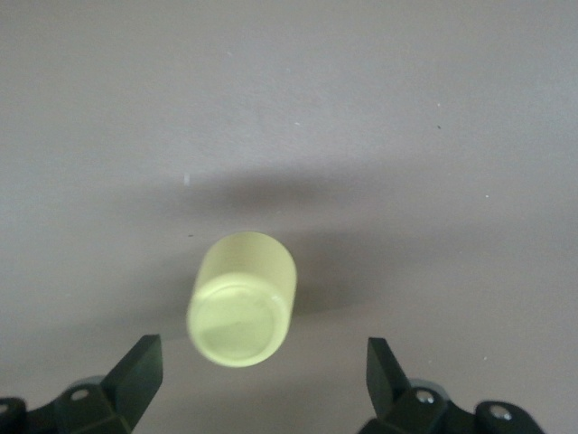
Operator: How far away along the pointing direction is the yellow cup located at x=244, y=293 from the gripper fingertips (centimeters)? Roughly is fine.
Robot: 3 cm
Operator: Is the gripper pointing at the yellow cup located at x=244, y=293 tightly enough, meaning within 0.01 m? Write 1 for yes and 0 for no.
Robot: 0
